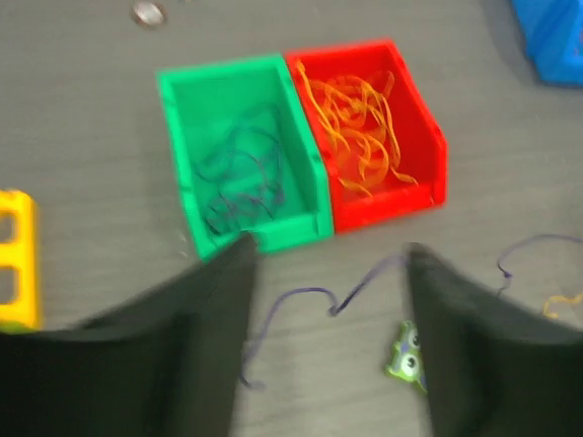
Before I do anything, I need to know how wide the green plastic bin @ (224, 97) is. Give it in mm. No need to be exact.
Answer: 120 millimeters
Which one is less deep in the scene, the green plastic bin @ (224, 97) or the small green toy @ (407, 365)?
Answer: the small green toy
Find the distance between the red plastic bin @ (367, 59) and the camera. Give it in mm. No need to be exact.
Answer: 466 millimeters
